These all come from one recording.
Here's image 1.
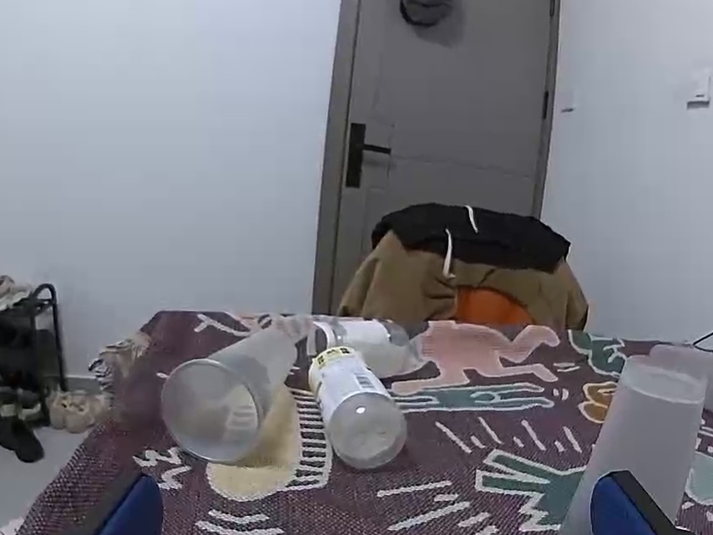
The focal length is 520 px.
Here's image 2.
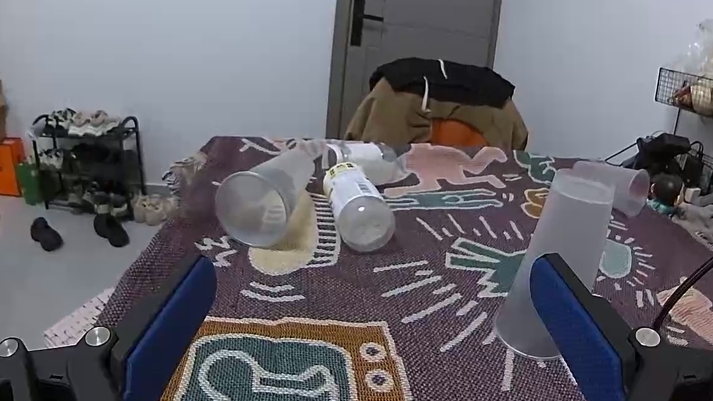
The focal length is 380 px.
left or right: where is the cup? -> right
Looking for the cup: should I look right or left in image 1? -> right
